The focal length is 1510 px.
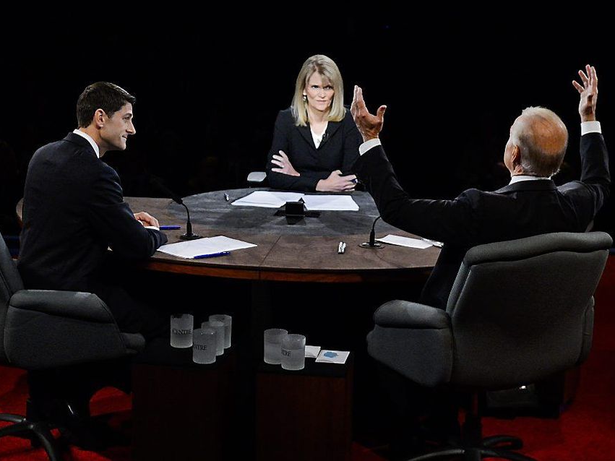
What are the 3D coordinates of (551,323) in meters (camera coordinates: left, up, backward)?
(-0.72, -0.27, -4.47)

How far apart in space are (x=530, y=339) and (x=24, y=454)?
2.07 meters

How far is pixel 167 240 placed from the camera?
18.2ft

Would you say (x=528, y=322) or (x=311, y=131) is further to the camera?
(x=311, y=131)

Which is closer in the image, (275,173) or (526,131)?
(526,131)

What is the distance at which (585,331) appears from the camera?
4814 millimetres

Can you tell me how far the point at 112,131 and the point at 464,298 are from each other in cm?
172

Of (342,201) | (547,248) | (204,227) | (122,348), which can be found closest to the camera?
(547,248)

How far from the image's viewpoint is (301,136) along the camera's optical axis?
28.7 ft

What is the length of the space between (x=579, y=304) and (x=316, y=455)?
0.97m

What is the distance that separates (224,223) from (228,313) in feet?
1.25

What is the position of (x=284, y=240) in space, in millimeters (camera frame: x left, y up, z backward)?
(87, -37, -5691)

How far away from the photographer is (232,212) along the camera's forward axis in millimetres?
6867

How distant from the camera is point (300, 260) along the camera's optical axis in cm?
503

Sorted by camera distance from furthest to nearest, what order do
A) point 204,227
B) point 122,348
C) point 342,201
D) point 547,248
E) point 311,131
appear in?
point 311,131 > point 342,201 > point 204,227 > point 122,348 > point 547,248

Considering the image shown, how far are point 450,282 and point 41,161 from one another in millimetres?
1456

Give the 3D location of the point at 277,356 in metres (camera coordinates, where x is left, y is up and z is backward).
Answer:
(0.10, -0.41, -4.86)

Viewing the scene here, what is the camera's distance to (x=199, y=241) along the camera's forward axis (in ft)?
18.2

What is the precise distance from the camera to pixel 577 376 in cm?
663

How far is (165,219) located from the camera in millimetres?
6527

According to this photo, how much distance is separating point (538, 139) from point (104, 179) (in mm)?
1510

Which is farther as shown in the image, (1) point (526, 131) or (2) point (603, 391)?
(2) point (603, 391)

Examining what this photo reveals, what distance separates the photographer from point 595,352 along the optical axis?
786 cm
